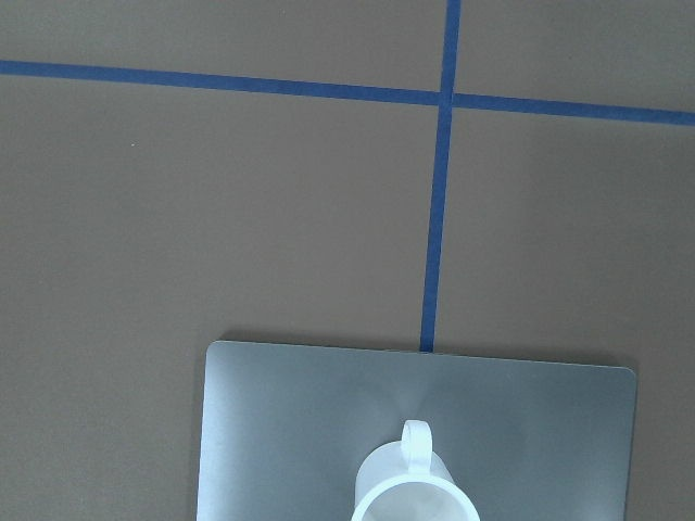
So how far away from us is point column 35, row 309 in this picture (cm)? 36.8 centimetres.
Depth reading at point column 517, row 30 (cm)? 36.0 centimetres.
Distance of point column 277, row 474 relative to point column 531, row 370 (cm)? 19.6 centimetres.
